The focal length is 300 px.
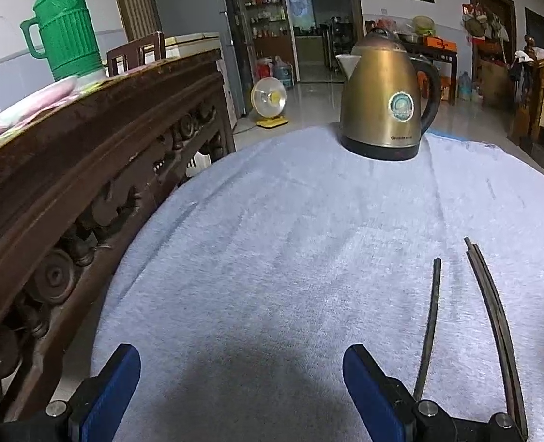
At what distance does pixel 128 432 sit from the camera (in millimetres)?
168

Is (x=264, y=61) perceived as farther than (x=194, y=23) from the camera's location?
Yes

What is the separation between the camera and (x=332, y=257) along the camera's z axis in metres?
0.309

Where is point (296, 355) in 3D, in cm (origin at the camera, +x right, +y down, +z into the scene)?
(2.2, 10.7, 22.2)

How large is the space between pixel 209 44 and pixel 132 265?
2.050 metres

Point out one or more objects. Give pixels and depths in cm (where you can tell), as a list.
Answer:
- carved wooden sideboard [45, 168]: 22.5 cm
- green thermos jug [64, 31]
- grey cloth [288, 236]: 34.4 cm
- brass-coloured electric kettle [382, 98]: 43.8 cm

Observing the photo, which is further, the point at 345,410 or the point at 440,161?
the point at 440,161

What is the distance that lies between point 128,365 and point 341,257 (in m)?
0.255

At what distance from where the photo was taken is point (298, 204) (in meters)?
0.396

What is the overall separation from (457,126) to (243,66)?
7.285 ft

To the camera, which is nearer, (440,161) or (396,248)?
(396,248)

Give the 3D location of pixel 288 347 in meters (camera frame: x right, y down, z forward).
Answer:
(0.015, 0.103, 0.229)

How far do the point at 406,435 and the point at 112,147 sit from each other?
15.49 inches

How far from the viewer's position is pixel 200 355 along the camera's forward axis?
228mm

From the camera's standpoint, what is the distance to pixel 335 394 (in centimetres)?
19.1

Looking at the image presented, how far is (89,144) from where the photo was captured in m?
0.289

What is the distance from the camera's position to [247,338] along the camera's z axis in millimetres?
239

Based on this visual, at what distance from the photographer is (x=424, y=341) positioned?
0.218 meters
